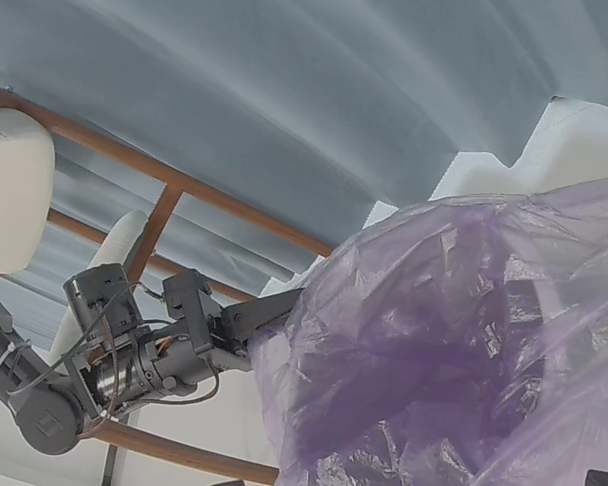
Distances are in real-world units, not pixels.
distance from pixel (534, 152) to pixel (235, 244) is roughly 65 centimetres
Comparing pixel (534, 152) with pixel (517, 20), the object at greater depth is pixel (534, 152).
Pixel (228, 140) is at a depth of 66 centimetres.
